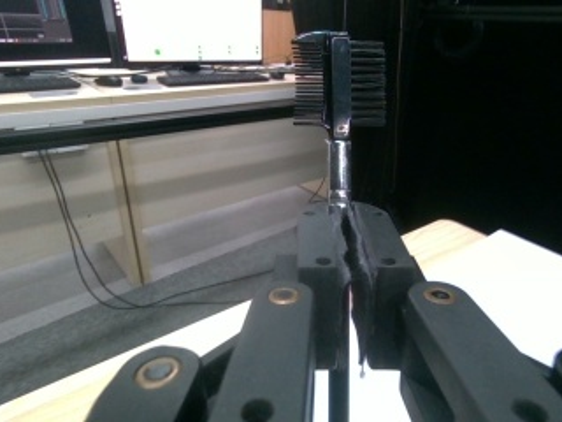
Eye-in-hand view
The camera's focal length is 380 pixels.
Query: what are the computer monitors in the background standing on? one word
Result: desk
Query: Camera distance of the black comb-headed brush at <339, 80>? In m, please. Roughly is fine. Just the number.
Result: 0.1
Query: Is it the spot at <280, 58> or the spot at <51, 176> that's closer to the camera?
Result: spot at <51, 176>
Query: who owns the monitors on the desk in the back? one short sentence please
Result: i can't tell who owns them from a photo.
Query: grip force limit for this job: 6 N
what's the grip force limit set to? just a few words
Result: it's 6 N
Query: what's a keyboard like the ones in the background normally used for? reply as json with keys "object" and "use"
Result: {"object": "keyboard", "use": "typing on a computer"}
